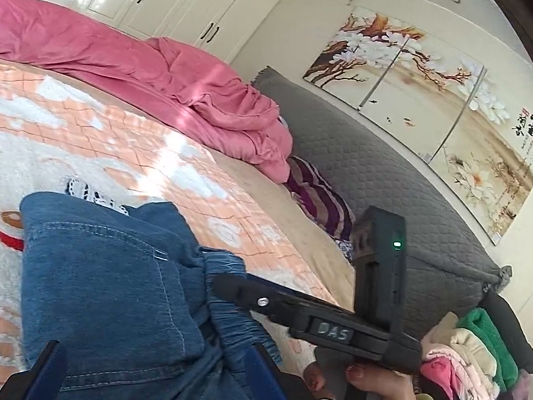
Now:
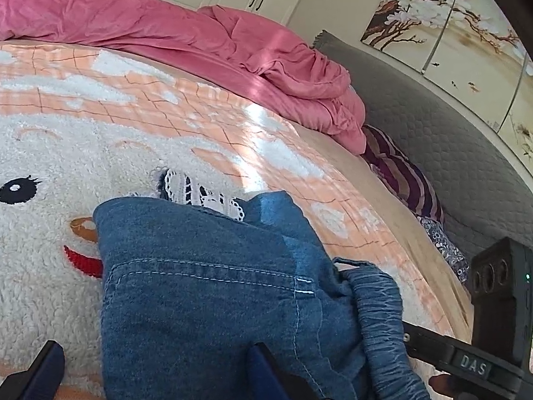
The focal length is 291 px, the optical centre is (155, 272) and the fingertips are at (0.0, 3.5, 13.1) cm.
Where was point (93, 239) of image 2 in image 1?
[16, 225]
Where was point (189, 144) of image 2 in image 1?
[103, 164]
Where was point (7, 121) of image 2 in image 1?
out of view
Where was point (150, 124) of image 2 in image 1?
[73, 146]
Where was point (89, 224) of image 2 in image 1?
[14, 215]
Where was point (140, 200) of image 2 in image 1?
[52, 193]
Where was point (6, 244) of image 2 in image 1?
out of view
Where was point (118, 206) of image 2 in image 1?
[37, 196]
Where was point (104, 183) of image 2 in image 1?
[28, 189]
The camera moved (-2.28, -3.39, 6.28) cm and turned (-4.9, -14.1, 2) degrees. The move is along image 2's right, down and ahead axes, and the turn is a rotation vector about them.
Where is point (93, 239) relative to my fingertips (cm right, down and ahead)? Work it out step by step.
In image 1: (16, 225)
Lens distortion: too large to triangulate
Depth by eye ≈ 16.5 cm
Right of the camera = (x - centre x) × depth / focal length = (93 - 155) × 16.5 / 291 = -3.5 cm
Down from the camera = (y - centre y) × depth / focal length = (239 - 272) × 16.5 / 291 = -1.9 cm
From the fingertips = (right, down, depth) - fingertips = (-3.5, -1.9, 16.5) - (0.0, 3.5, 13.1) = (-3.5, -5.4, 3.4) cm
Would the fingertips close on that exact spot? no
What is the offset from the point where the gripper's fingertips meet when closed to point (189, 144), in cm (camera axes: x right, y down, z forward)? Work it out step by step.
In image 1: (103, 164)
Lens distortion: too large to triangulate
Depth by eye ≈ 28.8 cm
Right of the camera ≈ 3.6 cm
Down from the camera ≈ -13.6 cm
From the fingertips = (right, down, depth) - fingertips = (3.6, -13.6, 28.8) - (0.0, 3.5, 13.1) = (3.6, -17.1, 15.7) cm
Would the fingertips close on that exact spot? no
